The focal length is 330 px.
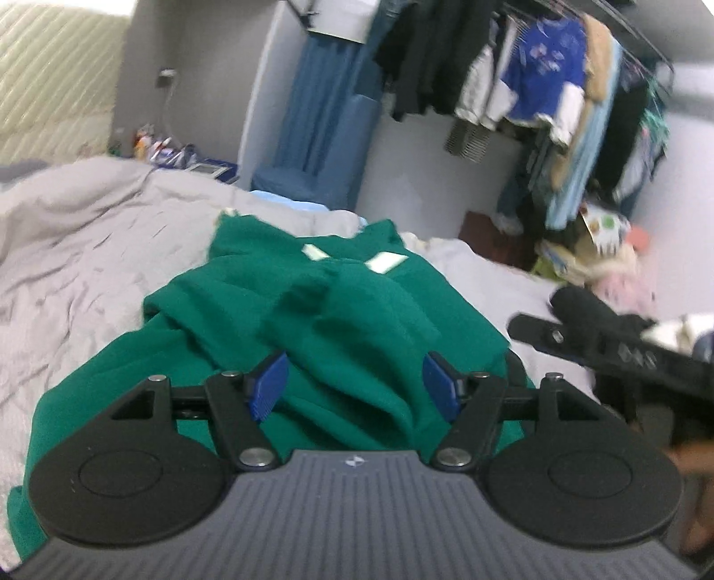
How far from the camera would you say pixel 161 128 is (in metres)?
1.332

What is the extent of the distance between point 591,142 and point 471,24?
2.906 ft

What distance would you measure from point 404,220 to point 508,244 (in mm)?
877

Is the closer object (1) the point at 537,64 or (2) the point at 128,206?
(2) the point at 128,206

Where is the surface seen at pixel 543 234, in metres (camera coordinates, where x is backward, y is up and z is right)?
(-1.925, 0.315, 1.218)

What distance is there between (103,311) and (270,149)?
74.57 inches

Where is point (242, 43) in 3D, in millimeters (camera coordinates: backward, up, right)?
(-1180, 1100, -524)

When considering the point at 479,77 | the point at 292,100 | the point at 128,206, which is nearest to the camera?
the point at 128,206

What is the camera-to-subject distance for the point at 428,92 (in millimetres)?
1249

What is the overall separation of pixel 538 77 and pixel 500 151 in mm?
1029

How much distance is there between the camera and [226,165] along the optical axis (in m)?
1.374

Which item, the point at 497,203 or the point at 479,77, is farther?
the point at 497,203

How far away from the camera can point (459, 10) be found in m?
1.056

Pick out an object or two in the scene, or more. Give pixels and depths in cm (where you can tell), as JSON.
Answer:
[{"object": "green garment", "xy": [339, 312]}, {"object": "bed", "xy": [89, 250], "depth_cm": 45.0}]

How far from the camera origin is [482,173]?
239.3 cm

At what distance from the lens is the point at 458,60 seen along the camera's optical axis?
1090 mm

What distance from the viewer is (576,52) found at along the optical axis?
1034mm

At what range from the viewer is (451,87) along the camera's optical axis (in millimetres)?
1252
